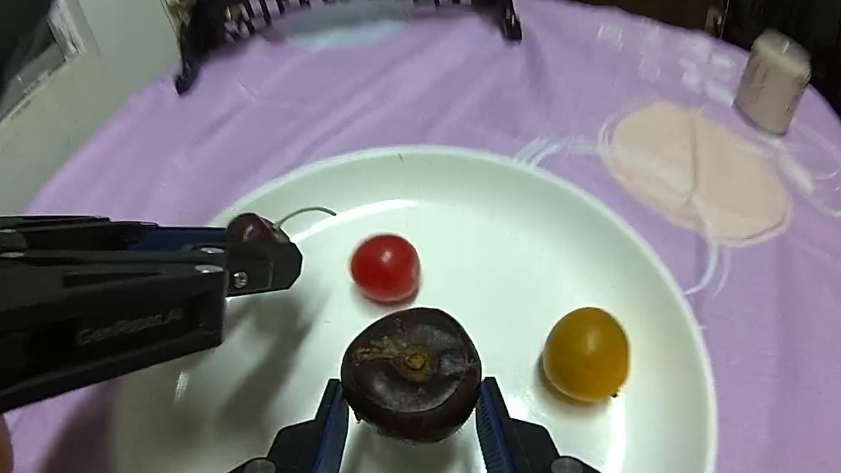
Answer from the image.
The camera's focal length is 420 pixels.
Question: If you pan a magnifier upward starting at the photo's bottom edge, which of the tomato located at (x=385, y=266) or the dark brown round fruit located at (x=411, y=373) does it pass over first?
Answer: the dark brown round fruit

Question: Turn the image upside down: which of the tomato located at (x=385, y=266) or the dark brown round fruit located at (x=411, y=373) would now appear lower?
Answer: the tomato

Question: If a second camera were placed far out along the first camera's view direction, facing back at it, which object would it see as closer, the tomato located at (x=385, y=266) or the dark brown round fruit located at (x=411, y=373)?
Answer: the tomato

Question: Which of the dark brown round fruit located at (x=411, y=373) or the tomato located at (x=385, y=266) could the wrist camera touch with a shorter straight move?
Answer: the dark brown round fruit

